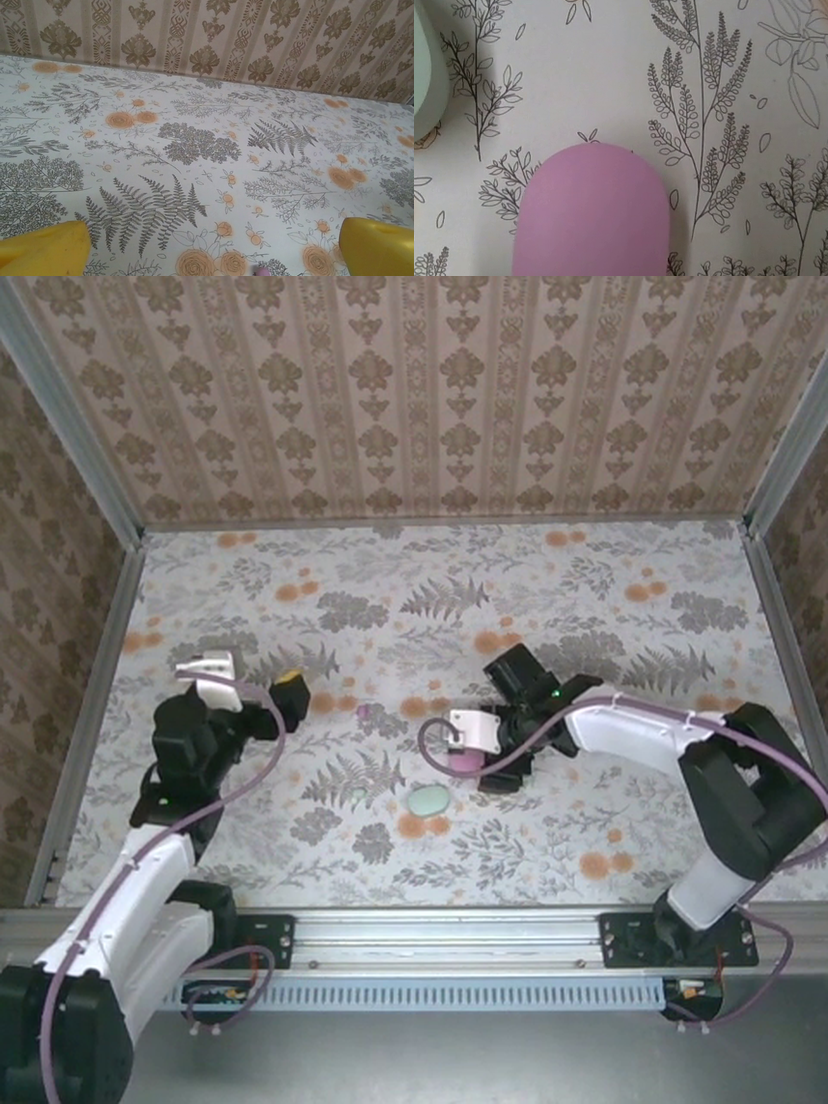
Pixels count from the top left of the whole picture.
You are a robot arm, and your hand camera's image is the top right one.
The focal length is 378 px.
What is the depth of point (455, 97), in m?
0.117
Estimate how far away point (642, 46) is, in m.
0.123
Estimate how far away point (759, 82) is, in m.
0.127
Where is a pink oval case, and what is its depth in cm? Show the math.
Pixel: (590, 255)
Opposite edges: (513, 246), (667, 264)
Span in the image = sqrt((667 - 513)^2 + (264 - 246)^2) = 155 px
True span ≈ 4.2 cm
Depth = focal length * true span / span in the image = 378 * 4.2 / 155 = 10.2 cm
